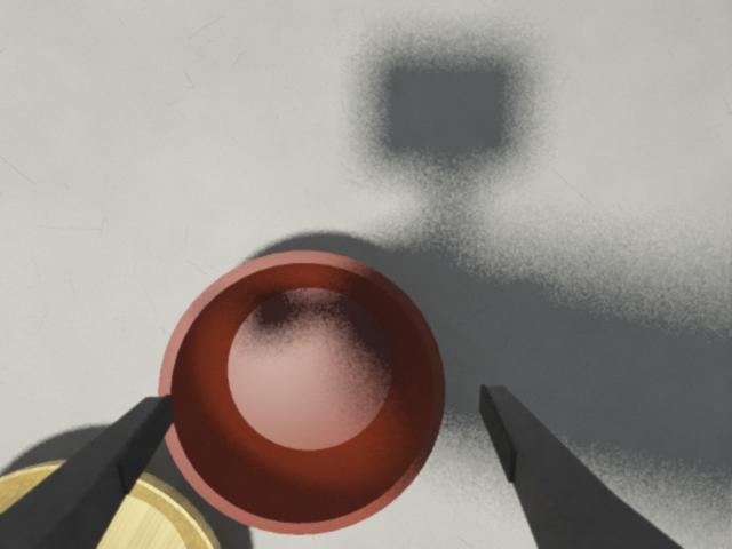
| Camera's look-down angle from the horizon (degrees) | 86 |
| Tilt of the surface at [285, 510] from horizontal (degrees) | 87 |
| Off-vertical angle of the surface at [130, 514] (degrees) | 90 |
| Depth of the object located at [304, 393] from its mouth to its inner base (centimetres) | 4.3 |
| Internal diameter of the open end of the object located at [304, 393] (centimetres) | 10.1 |
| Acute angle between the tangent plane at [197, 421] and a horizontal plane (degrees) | 79 |
